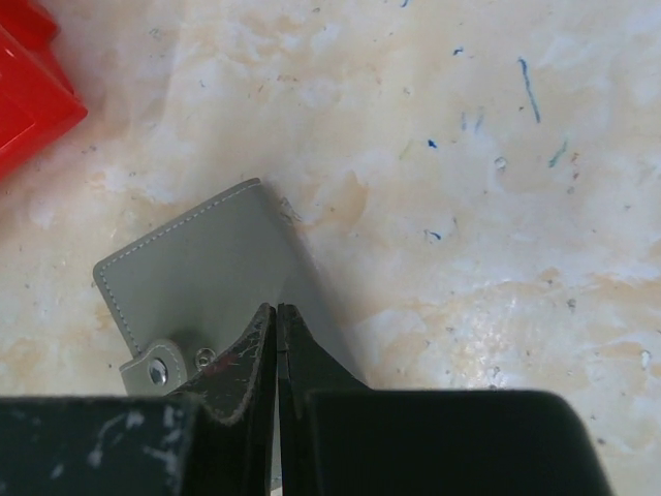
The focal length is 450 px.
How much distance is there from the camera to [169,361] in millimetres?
144

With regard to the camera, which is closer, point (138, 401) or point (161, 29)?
point (138, 401)

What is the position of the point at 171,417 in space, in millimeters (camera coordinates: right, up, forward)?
(-12, -13, 32)

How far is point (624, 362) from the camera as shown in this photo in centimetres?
16.5

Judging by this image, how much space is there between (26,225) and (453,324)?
0.186 meters

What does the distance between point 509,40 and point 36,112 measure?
17.2cm

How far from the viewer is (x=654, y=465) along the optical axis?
16.5 cm

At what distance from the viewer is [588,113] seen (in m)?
0.166

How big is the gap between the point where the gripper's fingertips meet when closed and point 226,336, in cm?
2.5

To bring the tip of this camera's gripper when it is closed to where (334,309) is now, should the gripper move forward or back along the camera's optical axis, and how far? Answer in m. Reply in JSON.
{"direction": "forward", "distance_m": 0.027}

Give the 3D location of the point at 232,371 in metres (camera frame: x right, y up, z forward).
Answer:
(-0.019, -0.024, 0.087)

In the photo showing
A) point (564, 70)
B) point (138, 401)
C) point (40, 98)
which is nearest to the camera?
point (138, 401)

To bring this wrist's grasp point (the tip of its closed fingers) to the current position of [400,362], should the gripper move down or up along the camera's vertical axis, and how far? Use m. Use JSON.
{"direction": "down", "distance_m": 0.022}

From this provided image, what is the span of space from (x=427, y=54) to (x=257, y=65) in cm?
6.6

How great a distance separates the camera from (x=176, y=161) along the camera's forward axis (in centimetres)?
18.1

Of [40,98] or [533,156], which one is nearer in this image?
[40,98]

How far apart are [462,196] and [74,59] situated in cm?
17.2

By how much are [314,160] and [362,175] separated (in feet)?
0.064

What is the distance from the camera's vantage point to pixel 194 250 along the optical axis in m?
0.161

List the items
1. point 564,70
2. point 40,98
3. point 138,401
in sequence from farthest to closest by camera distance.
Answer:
point 564,70 > point 40,98 > point 138,401

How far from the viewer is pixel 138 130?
0.182 metres

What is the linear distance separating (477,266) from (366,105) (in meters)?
0.073

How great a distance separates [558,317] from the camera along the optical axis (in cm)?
16.7

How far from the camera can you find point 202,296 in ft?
0.525

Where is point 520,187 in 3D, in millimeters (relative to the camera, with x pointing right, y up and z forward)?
(68, 22, 168)

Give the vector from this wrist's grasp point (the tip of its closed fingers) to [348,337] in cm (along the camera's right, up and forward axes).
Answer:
(2.4, -1.3, 2.6)
